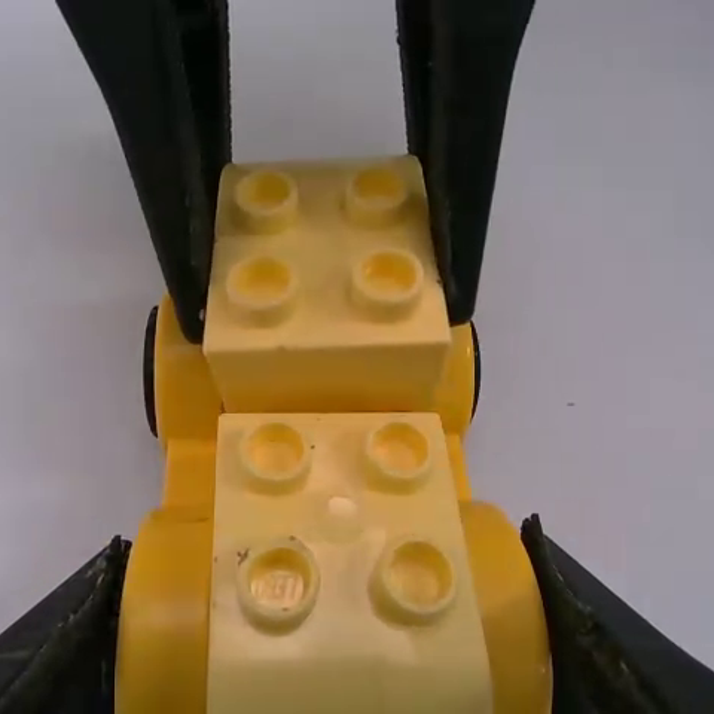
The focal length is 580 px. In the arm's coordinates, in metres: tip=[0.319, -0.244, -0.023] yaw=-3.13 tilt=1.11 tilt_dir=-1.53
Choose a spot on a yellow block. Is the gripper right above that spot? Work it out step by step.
Yellow block: pixel (344, 606)
Going straight down, the gripper lands at: (308, 573)
Offset right in the image ≈ 0.006 m
Offset up in the image ≈ -0.012 m
Image right, in the arm's axes = (cos(yaw), sin(yaw)) = (cos(-3.13), sin(-3.13)) = (-1.000, -0.012)
Image up, in the arm's axes = (-sin(yaw), cos(yaw)) = (0.012, -1.000)
Move = offset right × image right + offset up × image up = 0.006 × (-1.000, -0.012) + (-0.012) × (0.012, -1.000) = (-0.006, 0.012) m
Target = tip + move = (0.319, -0.244) + (-0.006, 0.012) = (0.313, -0.232) m
Length of the move = √((-0.006)² + 0.012²) = 0.013 m
Lined up (within 0.02 m)? 0.013 < 0.02, so yes
